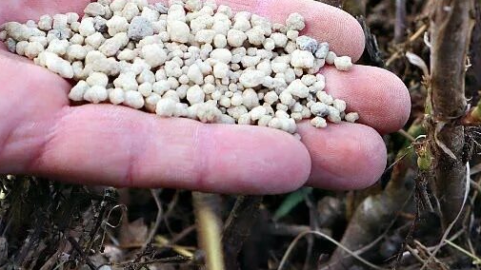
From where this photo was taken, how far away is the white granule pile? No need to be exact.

280 millimeters.

